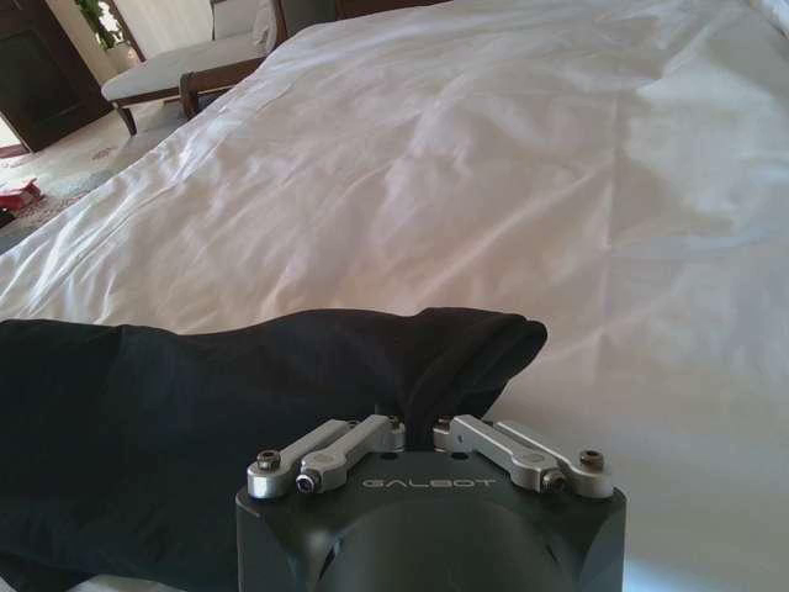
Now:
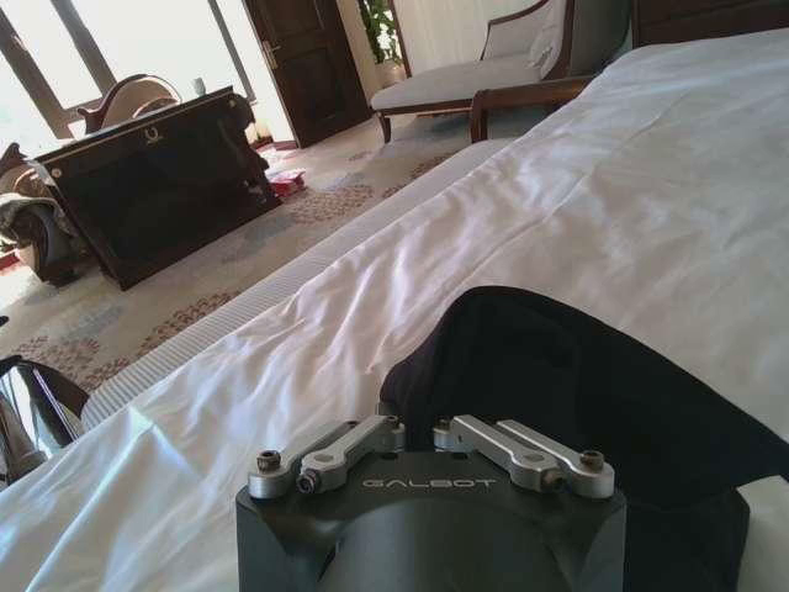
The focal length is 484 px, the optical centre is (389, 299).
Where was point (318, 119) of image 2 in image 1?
[45, 116]
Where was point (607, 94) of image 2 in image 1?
[267, 71]
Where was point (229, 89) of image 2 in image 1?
out of view
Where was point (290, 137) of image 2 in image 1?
[15, 141]
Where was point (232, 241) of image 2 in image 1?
out of view
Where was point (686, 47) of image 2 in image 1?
[329, 26]
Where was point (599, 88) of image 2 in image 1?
[265, 65]
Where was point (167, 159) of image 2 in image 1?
out of view
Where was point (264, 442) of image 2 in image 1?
out of view
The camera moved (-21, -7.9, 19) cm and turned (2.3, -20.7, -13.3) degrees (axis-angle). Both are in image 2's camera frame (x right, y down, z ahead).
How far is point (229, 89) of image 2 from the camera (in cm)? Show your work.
In image 1: out of view, so can't triangulate
Estimated depth ≈ 298.6 cm
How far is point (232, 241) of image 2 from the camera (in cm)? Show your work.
In image 1: out of view, so can't triangulate
Estimated depth ≈ 301.0 cm
